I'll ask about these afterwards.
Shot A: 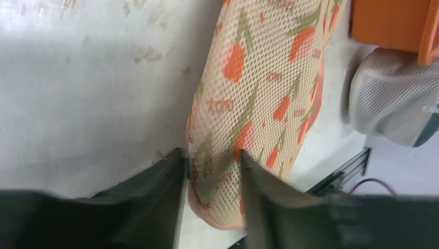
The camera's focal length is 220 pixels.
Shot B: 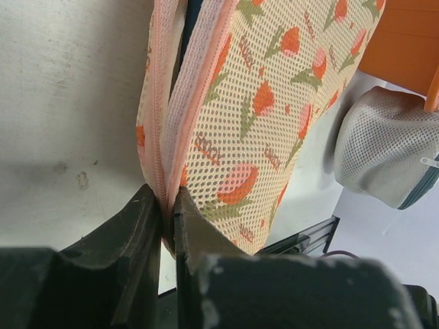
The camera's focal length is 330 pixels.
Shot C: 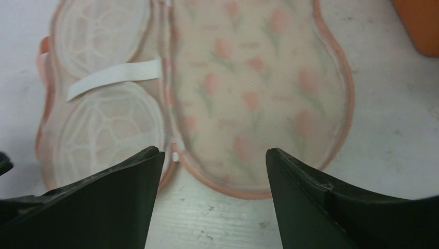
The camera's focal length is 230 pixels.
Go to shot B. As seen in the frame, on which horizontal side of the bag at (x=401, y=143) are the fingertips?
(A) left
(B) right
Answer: (A)
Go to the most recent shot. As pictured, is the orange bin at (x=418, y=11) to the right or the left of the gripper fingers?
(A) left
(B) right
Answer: (B)
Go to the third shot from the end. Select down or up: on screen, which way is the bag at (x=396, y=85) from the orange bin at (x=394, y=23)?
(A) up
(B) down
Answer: (B)
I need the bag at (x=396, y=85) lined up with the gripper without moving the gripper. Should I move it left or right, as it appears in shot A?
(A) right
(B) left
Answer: (B)
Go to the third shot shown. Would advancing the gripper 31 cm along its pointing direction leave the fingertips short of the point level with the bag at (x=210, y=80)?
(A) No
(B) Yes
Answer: (A)
